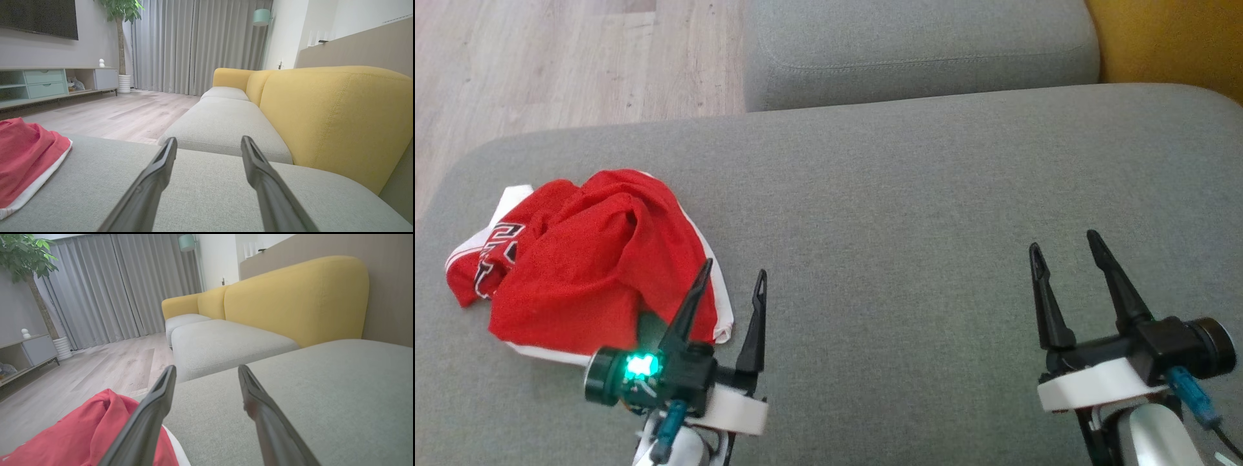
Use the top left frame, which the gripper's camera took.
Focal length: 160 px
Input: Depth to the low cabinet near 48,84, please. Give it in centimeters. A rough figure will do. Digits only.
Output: 173
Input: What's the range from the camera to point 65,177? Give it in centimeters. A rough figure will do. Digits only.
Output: 31
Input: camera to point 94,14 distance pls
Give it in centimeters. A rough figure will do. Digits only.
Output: 252
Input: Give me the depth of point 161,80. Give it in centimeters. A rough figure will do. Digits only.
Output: 375
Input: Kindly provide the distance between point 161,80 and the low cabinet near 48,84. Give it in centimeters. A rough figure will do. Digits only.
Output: 224
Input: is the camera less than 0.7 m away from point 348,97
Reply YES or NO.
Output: YES.
